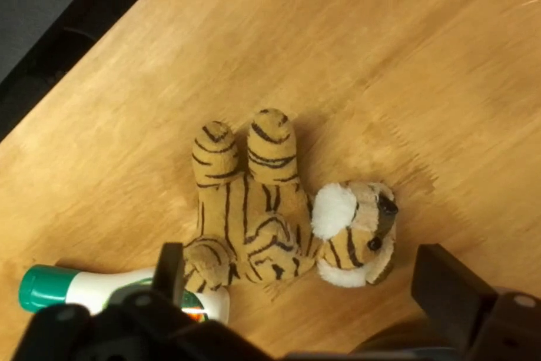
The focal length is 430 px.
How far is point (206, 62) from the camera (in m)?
0.29
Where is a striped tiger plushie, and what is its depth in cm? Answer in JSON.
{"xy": [271, 231], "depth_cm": 20.6}
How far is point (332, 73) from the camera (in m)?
0.28
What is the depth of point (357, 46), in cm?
27.2
